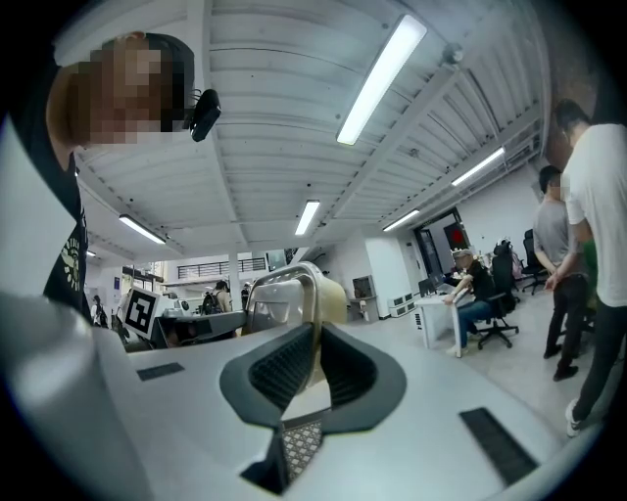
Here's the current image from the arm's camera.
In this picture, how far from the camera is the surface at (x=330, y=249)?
About 565 centimetres
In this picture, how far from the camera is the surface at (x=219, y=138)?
About 117 centimetres
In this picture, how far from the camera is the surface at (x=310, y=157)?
About 174 centimetres
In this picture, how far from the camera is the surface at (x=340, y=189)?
About 254 centimetres
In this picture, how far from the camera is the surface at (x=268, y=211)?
About 279 centimetres
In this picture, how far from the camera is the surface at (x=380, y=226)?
About 436 centimetres
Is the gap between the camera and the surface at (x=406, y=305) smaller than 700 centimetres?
Yes
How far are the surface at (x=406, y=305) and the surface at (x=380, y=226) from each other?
About 244 centimetres
